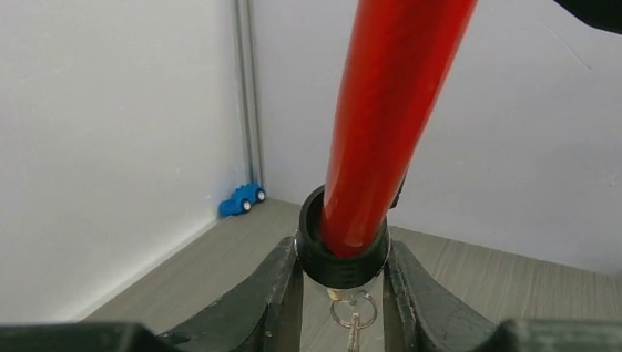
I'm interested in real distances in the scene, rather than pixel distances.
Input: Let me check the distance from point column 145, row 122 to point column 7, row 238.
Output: 0.250 metres
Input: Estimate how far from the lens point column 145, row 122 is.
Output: 0.761 metres
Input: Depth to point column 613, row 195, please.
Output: 0.703 metres
